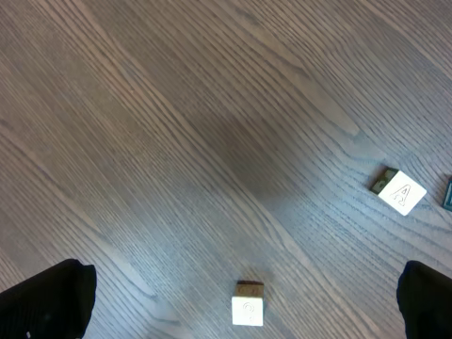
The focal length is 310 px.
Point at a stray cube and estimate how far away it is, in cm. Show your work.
Location: (247, 299)
Opposite edges: (232, 304), (263, 304)
Apparent span = 263 - 232 = 31 px
Actual span ≈ 3.1 cm
Distance from the camera = focal length × actual span / apparent span = 310 × 3.1 / 31 = 31.0 cm
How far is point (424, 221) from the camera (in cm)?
29.6
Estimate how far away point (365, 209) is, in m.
0.303
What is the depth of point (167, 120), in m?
0.326
